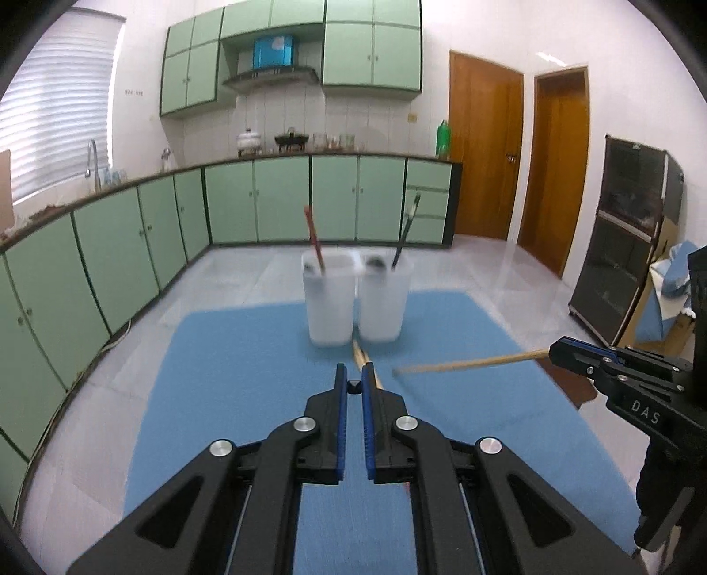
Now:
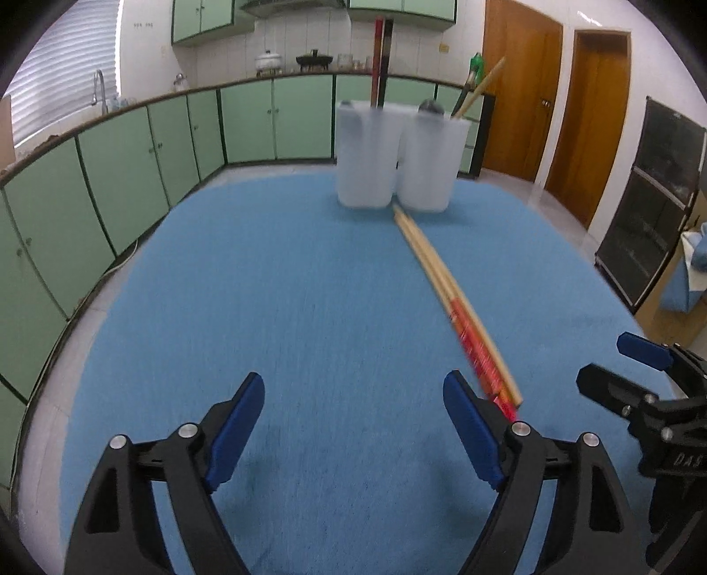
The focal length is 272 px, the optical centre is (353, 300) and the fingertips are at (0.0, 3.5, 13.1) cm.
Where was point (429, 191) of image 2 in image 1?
[381, 327]
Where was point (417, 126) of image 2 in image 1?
[366, 282]
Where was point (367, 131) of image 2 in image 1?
[328, 290]
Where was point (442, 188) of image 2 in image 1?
[392, 322]
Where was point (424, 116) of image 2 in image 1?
[371, 274]
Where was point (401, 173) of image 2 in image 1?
[360, 309]
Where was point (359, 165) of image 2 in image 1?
[323, 313]
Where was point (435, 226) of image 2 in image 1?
[388, 358]
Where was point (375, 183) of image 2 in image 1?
[337, 325]
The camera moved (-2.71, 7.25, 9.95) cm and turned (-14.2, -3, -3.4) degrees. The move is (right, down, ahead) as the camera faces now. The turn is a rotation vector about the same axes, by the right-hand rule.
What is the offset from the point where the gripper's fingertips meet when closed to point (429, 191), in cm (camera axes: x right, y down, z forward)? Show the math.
In image 1: (381, 327)
Lens distortion: too large to triangulate
Estimated depth ≈ 29.6 cm
Right of the camera ≈ 9.1 cm
Down from the camera ≈ -13.0 cm
Offset = (right, down, depth) - fingertips = (9.1, -13.0, 29.6) - (0.0, 3.5, 13.1) = (9.1, -16.5, 16.5) cm
Would the fingertips close on that exact spot? no
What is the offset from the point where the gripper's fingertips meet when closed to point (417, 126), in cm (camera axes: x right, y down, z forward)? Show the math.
In image 1: (366, 282)
Lens distortion: too large to triangulate
Estimated depth ≈ 23.6 cm
Right of the camera ≈ 6.8 cm
Down from the camera ≈ -18.2 cm
Offset = (right, down, depth) - fingertips = (6.8, -18.2, 23.6) - (0.0, 3.5, 13.1) = (6.8, -21.7, 10.5) cm
Would the fingertips close on that exact spot? no
